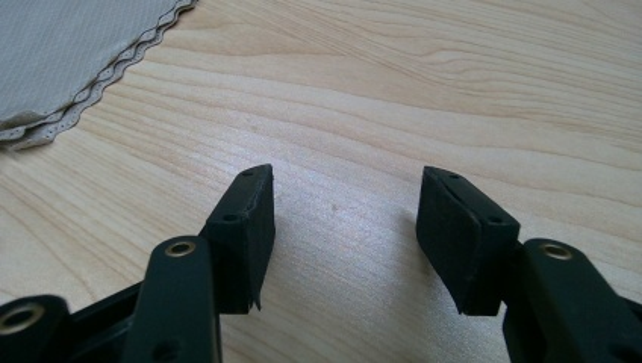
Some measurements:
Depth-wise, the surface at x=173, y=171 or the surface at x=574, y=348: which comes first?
the surface at x=574, y=348
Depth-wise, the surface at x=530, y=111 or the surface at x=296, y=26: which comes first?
the surface at x=530, y=111
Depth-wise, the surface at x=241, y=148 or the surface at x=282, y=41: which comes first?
the surface at x=241, y=148
